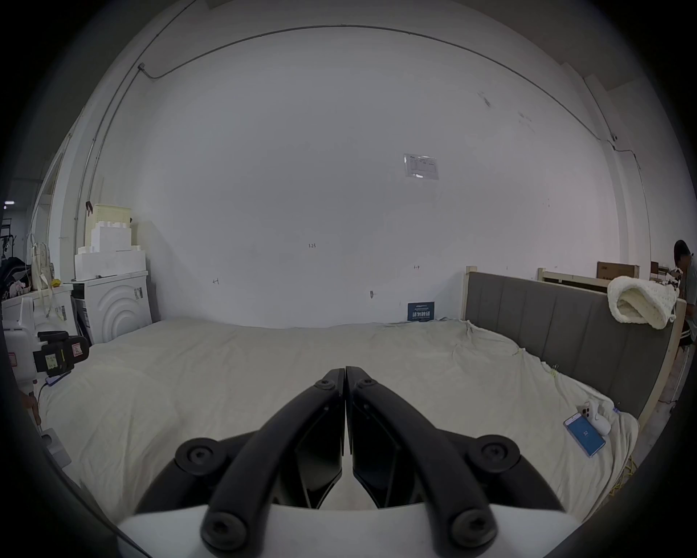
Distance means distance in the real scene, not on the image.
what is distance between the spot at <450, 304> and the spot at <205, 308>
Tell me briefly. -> roughly 161.5 centimeters
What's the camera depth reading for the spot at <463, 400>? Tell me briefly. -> About 45.0 centimeters.
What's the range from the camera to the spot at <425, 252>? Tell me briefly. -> I'd estimate 118.2 centimeters.
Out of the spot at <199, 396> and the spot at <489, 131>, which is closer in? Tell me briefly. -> Looks like the spot at <199, 396>.
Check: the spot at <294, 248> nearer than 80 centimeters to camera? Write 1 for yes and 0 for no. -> 0
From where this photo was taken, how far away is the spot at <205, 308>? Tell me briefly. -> It's about 116.2 centimeters away.
